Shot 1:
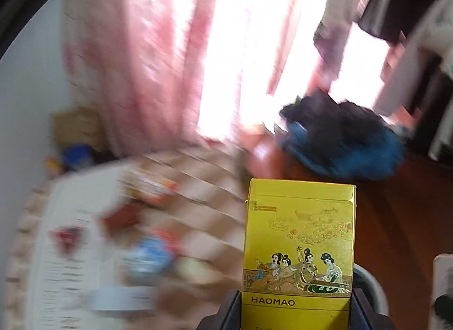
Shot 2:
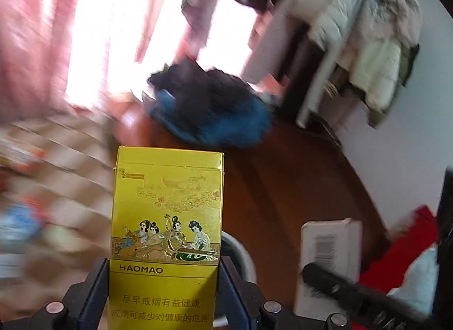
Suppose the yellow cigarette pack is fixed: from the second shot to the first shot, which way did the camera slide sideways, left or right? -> left
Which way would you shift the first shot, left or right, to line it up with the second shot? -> left
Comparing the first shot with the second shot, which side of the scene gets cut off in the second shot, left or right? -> left
